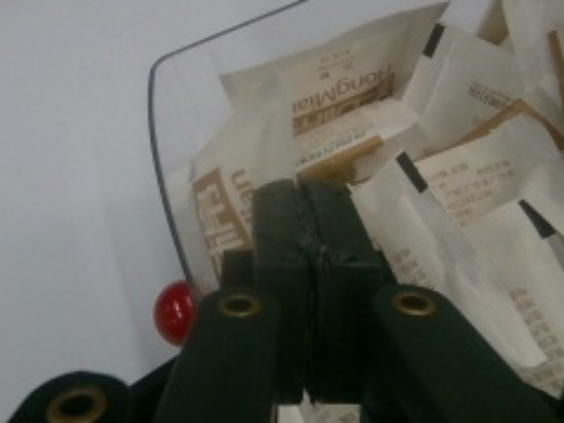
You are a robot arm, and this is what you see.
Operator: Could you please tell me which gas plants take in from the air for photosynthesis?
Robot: Carbon dioxide
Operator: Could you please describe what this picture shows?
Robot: A dark gripper is positioned over a clear container filled with white and brown paper packets, with a shiny red round object beside it on a pale surface.
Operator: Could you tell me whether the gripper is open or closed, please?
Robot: It looks closed.
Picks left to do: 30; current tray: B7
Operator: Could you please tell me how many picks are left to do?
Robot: 30 picks
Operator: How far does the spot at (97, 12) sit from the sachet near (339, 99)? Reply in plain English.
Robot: The Euclidean distance from the sachet near (339, 99) to the spot at (97, 12) measures 13.4 centimeters.
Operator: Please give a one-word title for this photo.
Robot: Packets
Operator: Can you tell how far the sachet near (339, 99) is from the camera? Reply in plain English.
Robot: The z-distance from the camera to the sachet near (339, 99) is 16.4 centimeters.
